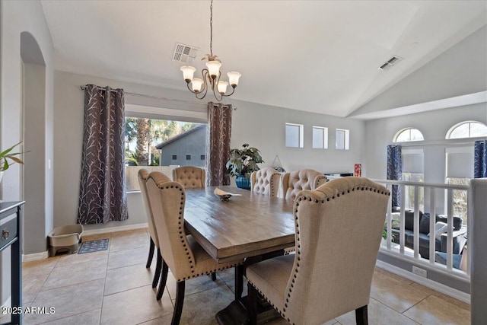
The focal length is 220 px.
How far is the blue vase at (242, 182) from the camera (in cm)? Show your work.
Edges: (235, 182), (250, 182)
Real span ≈ 29.8 cm
Span in pixels = 250 - 235 = 15 px
Distance = focal length * real span / span in pixels = 220 * 29.8 / 15 = 437.1 cm
